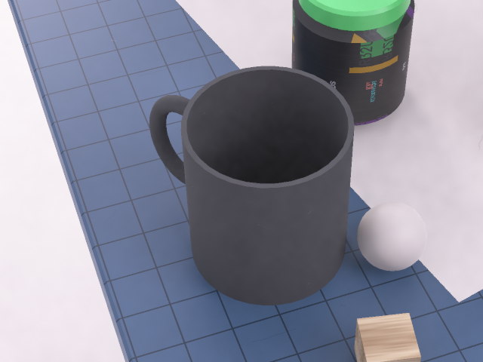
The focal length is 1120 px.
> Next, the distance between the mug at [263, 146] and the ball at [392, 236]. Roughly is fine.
4 in
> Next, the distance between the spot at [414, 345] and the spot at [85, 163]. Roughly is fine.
10 in
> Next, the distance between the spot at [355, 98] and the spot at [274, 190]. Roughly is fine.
6 in
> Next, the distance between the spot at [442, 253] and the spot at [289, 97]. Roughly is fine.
5 in
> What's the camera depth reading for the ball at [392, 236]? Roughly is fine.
24 in
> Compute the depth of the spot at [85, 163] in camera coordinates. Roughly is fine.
28 in
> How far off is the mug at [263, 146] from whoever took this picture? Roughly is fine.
26 in
